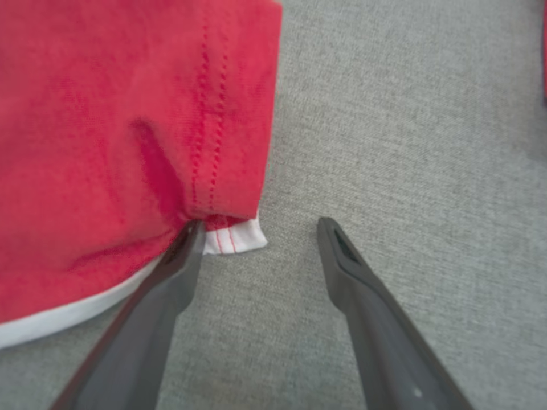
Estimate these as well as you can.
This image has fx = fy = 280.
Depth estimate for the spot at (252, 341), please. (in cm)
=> 9.4
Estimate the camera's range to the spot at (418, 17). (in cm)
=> 15.1
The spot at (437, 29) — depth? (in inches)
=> 5.9
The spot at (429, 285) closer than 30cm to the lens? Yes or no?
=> Yes.
